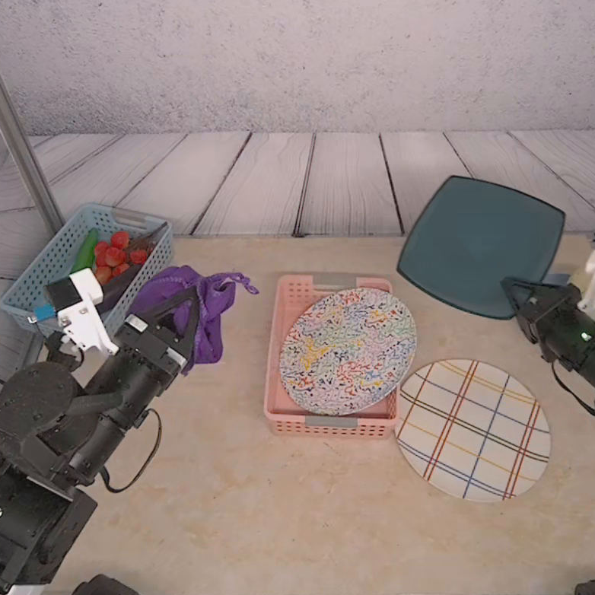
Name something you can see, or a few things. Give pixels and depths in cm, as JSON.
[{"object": "pink perforated plastic basket", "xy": [285, 411], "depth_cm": 96.9}]
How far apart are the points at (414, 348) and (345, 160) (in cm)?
40.5
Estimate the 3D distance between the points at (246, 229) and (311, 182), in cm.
20.1
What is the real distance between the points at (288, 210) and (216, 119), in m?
0.25
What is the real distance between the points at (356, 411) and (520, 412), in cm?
28.8
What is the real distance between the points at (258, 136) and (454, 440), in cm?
64.7
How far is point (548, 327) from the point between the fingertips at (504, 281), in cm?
10.4
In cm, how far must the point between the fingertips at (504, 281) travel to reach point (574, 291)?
11.2
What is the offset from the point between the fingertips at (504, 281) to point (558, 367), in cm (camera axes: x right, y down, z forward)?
3.2, 9.9, -8.8
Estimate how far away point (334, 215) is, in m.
1.24
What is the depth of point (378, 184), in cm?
116.5
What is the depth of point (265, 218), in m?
1.24
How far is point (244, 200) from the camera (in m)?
1.20
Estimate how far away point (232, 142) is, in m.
1.10
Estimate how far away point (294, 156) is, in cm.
112.2
